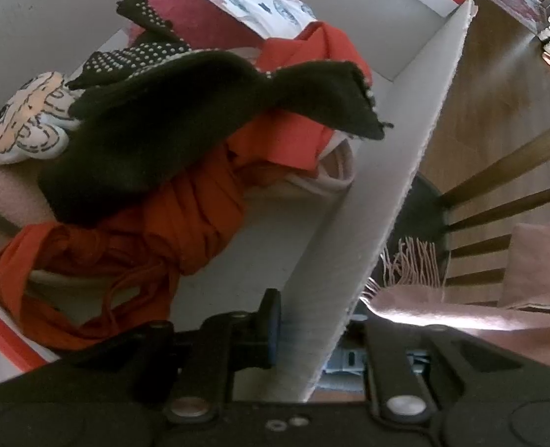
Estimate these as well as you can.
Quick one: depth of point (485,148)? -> 1.290 m
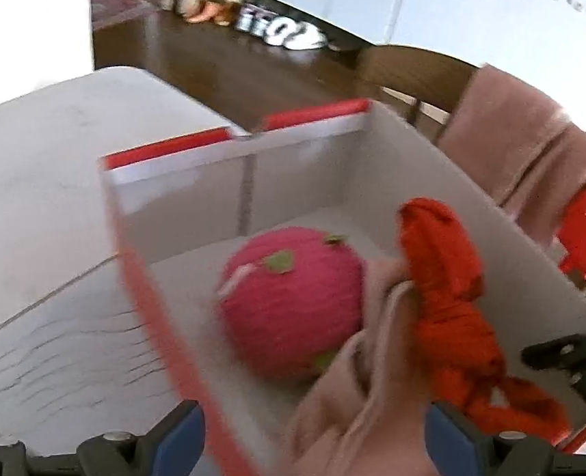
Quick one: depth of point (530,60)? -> 1.590 m
